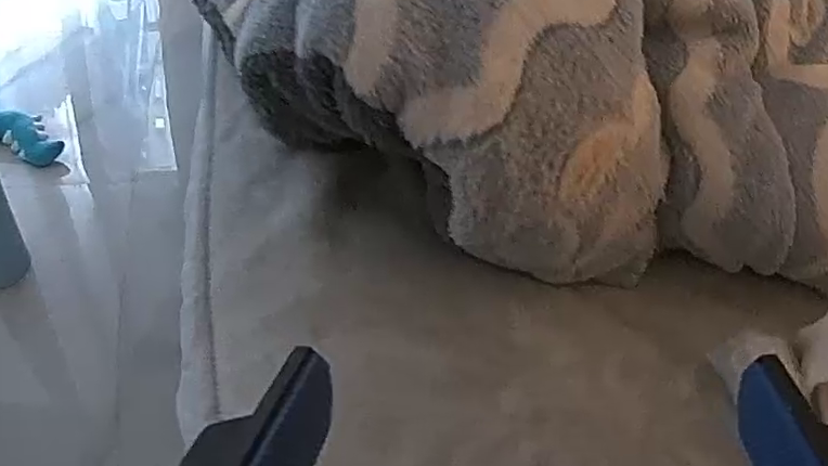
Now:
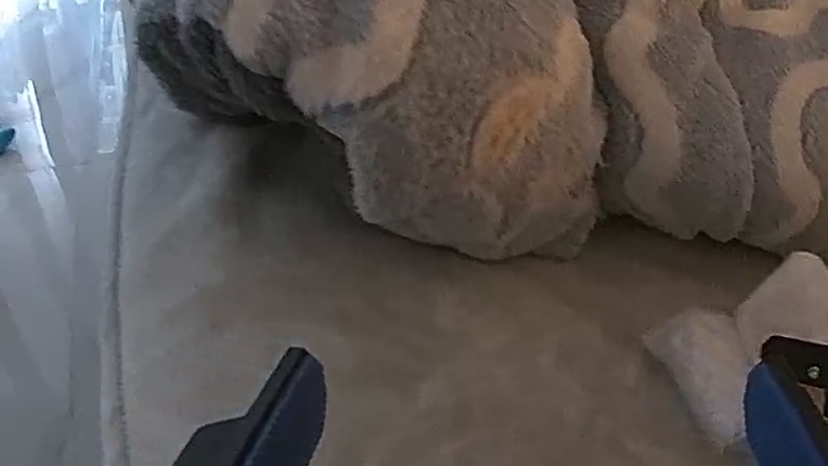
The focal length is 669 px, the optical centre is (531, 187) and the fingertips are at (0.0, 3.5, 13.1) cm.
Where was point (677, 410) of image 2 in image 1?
[726, 422]
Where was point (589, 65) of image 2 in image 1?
[657, 112]
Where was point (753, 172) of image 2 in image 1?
[796, 212]
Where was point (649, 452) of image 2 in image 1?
[701, 458]
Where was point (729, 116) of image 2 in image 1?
[776, 160]
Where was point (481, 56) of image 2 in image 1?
[572, 102]
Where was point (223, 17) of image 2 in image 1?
[344, 56]
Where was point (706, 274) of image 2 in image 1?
[748, 304]
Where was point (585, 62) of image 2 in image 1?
[654, 109]
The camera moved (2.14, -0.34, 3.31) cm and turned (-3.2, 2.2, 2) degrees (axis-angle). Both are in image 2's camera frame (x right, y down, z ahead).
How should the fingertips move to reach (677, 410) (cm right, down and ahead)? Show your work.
In image 1: (726, 422)
Lens distortion: too large to triangulate
Depth by eye ≈ 26.3 cm
Right of the camera ≈ 6.1 cm
Down from the camera ≈ 9.3 cm
From the fingertips = (right, down, depth) − fingertips = (6.1, 9.3, 26.3) − (0.0, 3.5, 13.1) = (6.1, 5.8, 13.2) cm
If I closed now, would that point be between the fingertips? no
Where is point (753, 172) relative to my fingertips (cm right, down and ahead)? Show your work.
In image 1: (796, 212)
Lens distortion: too large to triangulate
Depth by eye ≈ 29.9 cm
Right of the camera ≈ 10.3 cm
Down from the camera ≈ -0.7 cm
From the fingertips = (right, down, depth) − fingertips = (10.3, -0.7, 29.9) − (0.0, 3.5, 13.1) = (10.3, -4.2, 16.8) cm
If I closed now, would that point be between the fingertips? no
